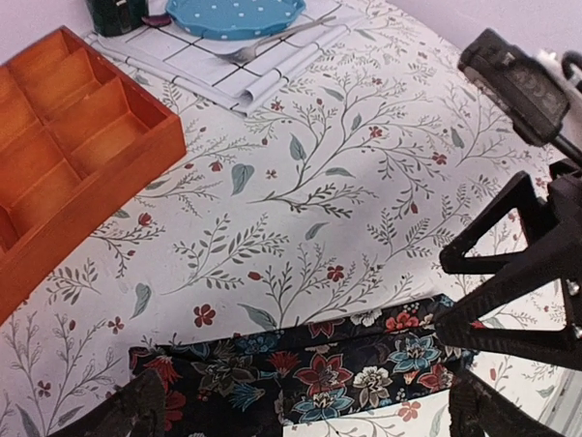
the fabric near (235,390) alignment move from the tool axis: Left 3.9 centimetres; down 6.4 centimetres
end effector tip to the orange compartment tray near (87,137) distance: 30.4 centimetres
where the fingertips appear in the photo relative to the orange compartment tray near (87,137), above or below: Below
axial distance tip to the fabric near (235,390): 4.6 centimetres
